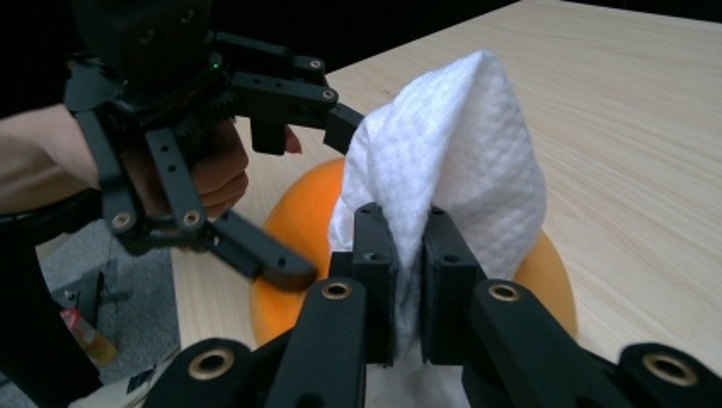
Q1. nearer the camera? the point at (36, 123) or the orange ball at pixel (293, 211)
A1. the orange ball at pixel (293, 211)

